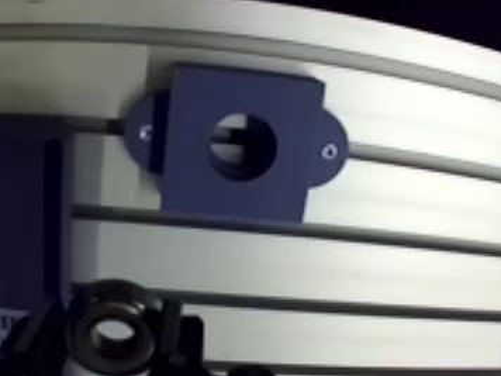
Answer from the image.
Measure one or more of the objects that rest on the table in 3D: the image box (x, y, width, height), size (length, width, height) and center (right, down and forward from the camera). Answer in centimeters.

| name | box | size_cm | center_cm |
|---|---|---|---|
| blue block with hole | [125, 65, 223, 158] | [11.4, 7.5, 2.6] | [-0.6, -2.5, 27.8] |

